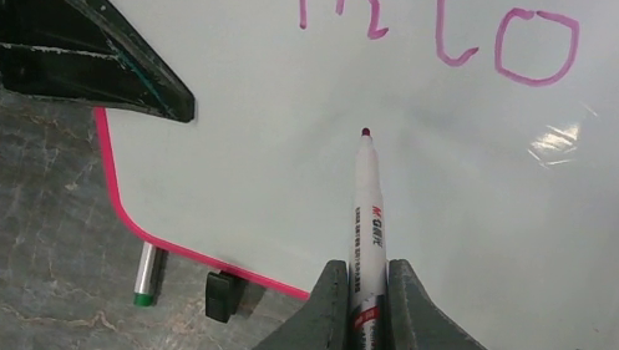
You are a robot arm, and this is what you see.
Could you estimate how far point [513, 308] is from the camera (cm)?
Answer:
The camera sees point [513, 308] at a depth of 24cm.
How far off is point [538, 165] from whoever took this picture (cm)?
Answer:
Point [538, 165] appears at a camera distance of 20cm.
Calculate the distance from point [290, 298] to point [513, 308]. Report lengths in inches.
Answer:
Taking depth into account, point [290, 298] and point [513, 308] are 5in apart.
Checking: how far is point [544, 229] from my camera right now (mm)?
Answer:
The distance between the lens and point [544, 229] is 210mm.
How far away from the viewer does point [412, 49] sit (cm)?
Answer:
The range from the camera to point [412, 49] is 19cm.
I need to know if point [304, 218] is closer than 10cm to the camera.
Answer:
Nope
